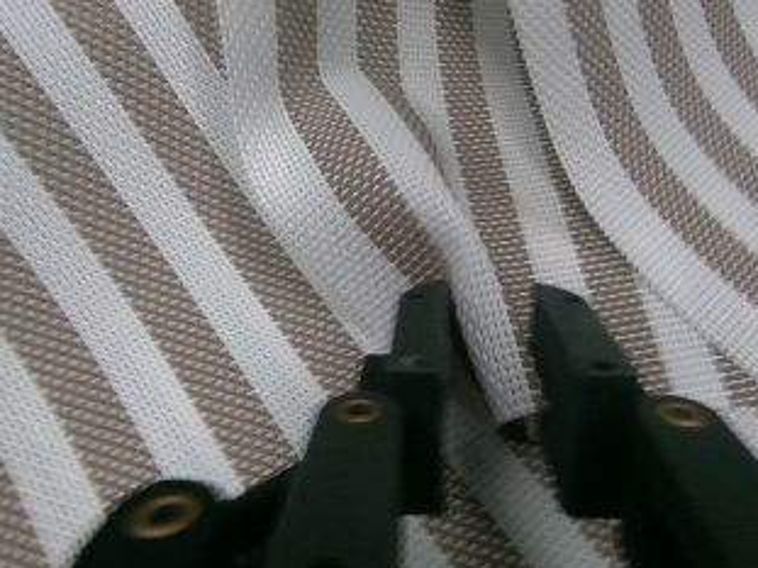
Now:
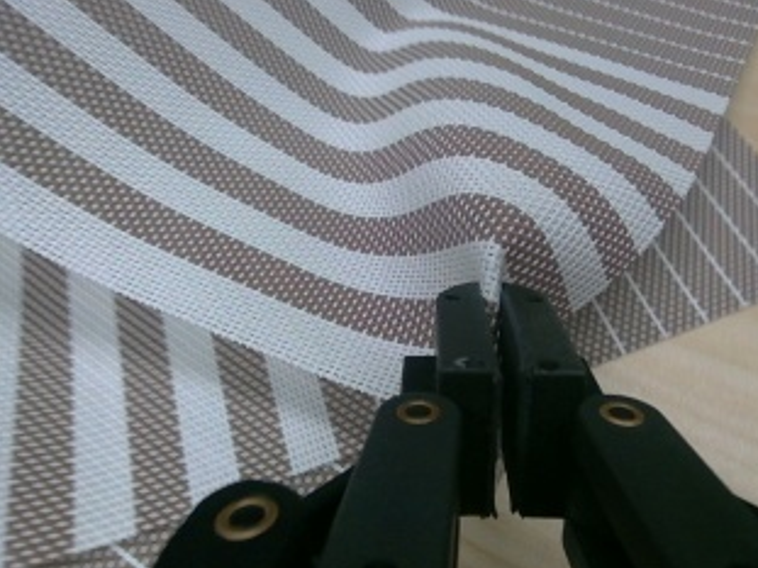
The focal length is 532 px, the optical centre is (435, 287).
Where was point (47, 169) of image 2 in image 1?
out of view
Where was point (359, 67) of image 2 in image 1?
out of view
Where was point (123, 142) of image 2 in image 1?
out of view
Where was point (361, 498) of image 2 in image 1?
on the gripper
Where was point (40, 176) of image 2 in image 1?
out of view
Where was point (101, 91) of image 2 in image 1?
out of view
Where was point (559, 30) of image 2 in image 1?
out of view
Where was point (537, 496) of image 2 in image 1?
on the gripper
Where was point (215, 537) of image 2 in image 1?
on the gripper
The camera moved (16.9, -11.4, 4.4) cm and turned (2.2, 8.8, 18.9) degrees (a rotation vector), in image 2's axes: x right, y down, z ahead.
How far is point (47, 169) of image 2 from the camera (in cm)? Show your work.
Match in image 1: out of view, so can't triangulate
Depth by eye ≈ 13.3 cm
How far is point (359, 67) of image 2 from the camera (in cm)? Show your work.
Match in image 1: out of view, so can't triangulate
Depth by eye ≈ 18.1 cm
